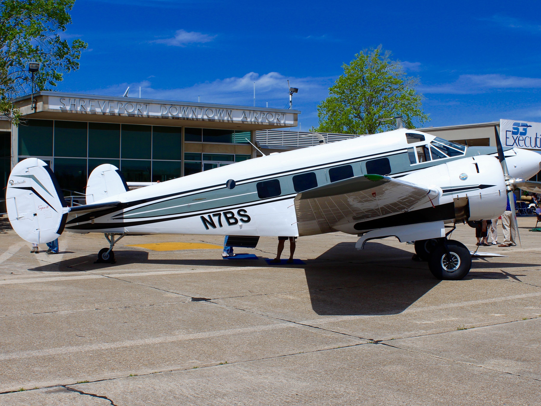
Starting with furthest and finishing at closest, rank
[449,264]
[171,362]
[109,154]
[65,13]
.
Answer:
1. [65,13]
2. [109,154]
3. [449,264]
4. [171,362]

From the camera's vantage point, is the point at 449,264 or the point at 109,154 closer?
the point at 449,264

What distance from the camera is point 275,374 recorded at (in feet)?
15.2

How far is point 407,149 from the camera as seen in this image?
10489 mm

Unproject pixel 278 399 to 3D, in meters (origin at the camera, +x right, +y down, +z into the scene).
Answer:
(0.07, 1.72, 4.03)

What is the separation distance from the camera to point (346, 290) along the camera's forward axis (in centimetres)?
898

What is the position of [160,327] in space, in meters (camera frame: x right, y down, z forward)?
(-1.53, 1.73, 6.41)

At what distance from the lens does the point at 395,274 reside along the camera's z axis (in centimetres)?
1075

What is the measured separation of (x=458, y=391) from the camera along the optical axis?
4.20 metres

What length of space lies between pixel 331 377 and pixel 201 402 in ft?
4.40

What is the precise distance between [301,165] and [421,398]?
7.30m

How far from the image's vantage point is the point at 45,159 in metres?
25.1

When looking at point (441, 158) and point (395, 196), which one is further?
point (441, 158)

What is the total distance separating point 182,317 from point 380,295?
3725mm

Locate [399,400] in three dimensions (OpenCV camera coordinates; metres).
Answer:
(1.13, 1.73, 4.02)

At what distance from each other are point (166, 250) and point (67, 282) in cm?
563

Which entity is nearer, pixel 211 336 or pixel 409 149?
pixel 211 336

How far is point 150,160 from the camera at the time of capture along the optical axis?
2742cm

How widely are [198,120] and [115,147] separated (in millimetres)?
5214

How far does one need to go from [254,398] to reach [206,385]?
0.54m

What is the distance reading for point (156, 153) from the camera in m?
27.6

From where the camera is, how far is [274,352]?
5.39 metres

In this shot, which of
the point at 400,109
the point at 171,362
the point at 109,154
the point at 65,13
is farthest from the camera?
the point at 400,109
